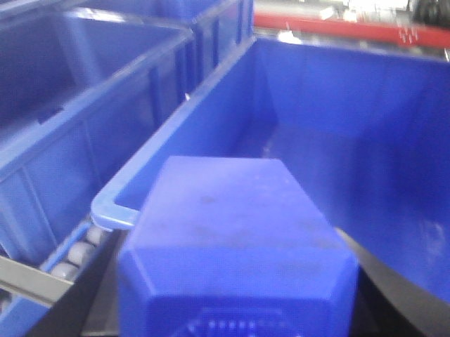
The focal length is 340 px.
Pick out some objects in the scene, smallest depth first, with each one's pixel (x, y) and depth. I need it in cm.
- blue plastic bin: [365, 135], 63.9 cm
- blue plastic bin: [81, 90], 81.3 cm

